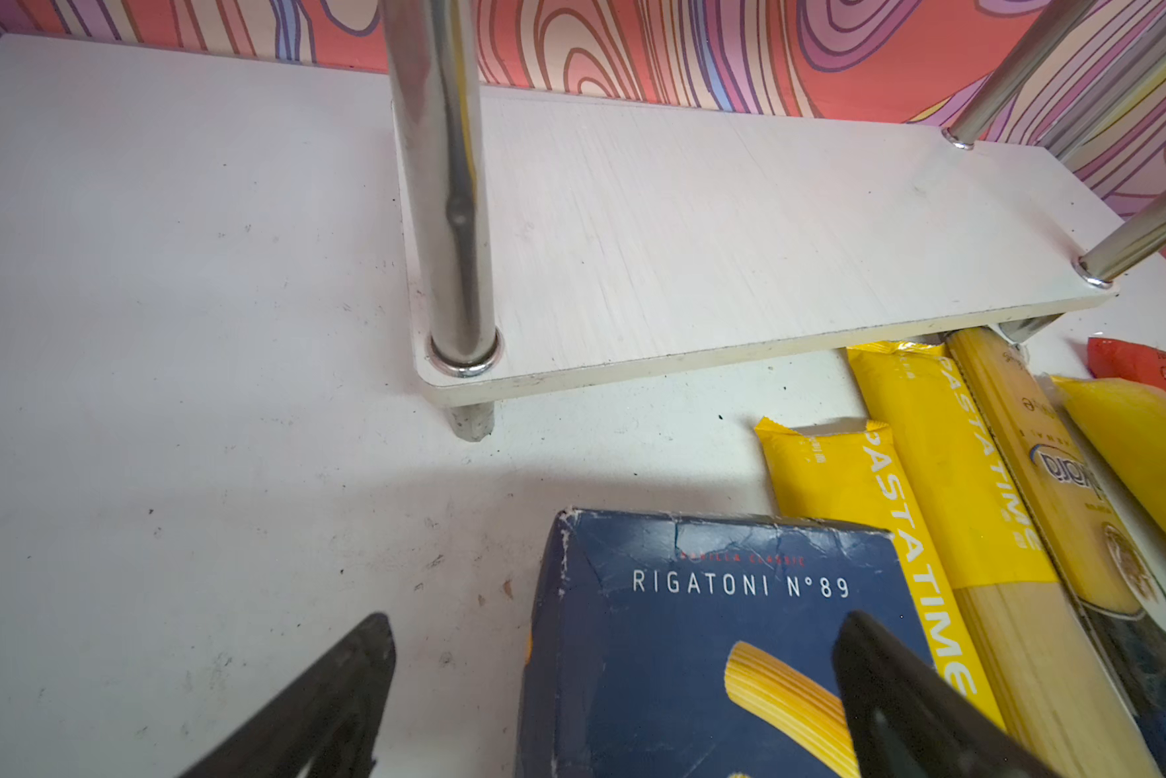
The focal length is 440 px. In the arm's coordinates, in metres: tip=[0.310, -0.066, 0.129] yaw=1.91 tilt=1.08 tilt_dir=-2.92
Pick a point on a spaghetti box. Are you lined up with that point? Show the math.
Spaghetti box: pixel (681, 692)
Where the gripper would land if lowered vertically: (572, 667)
Error right in the image ~ 0.035 m
Error up in the image ~ -0.006 m
Image right, in the arm's axes = (cos(yaw), sin(yaw)) = (cos(1.91), sin(1.91)) = (-0.333, 0.943)
Image up, in the arm's axes = (-sin(yaw), cos(yaw)) = (-0.943, -0.333)
Move = error right * image right + error up * image up = 0.035 * (-0.333, 0.943) + (-0.006) * (-0.943, -0.333) = (-0.006, 0.035) m
Target = tip + move = (0.310, -0.066) + (-0.006, 0.035) = (0.304, -0.031) m
Length of the move = sqrt((-0.006)**2 + 0.035**2) = 0.036 m
Lined up (within 0.02 m)? 0.036 >= 0.02, so no
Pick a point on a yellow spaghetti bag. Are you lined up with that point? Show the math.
Yellow spaghetti bag: pixel (839, 477)
Where the gripper would land if lowered vertically: (572, 667)
Error right in the image ~ 0.150 m
Error up in the image ~ 0.087 m
Image right, in the arm's axes = (cos(yaw), sin(yaw)) = (cos(1.91), sin(1.91)) = (-0.333, 0.943)
Image up, in the arm's axes = (-sin(yaw), cos(yaw)) = (-0.943, -0.333)
Move = error right * image right + error up * image up = 0.150 * (-0.333, 0.943) + 0.087 * (-0.943, -0.333) = (-0.132, 0.112) m
Target = tip + move = (0.310, -0.066) + (-0.132, 0.112) = (0.178, 0.046) m
Length of the move = sqrt((-0.132)**2 + 0.112**2) = 0.173 m
Lined up (within 0.02 m)? 0.173 >= 0.02, so no
